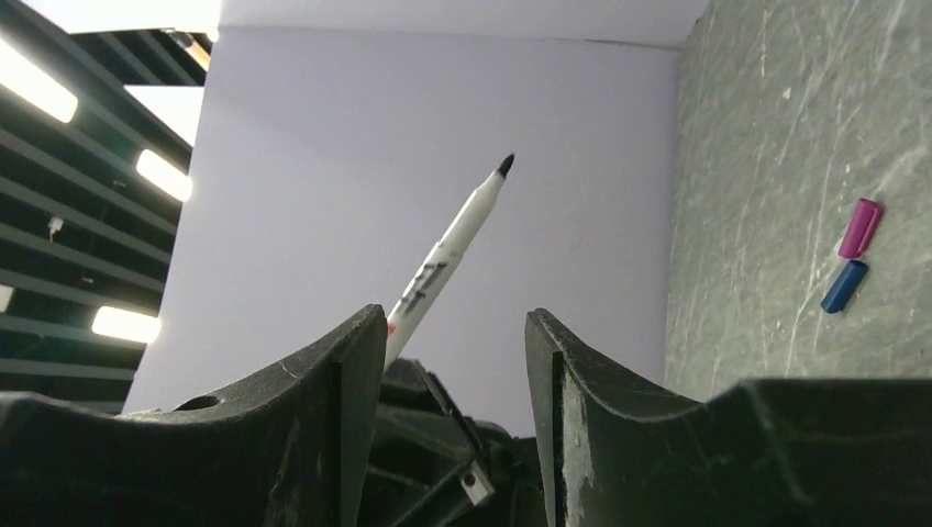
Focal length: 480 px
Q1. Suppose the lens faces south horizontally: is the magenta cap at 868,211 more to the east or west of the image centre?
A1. west

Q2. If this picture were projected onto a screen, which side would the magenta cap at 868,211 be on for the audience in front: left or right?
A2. right

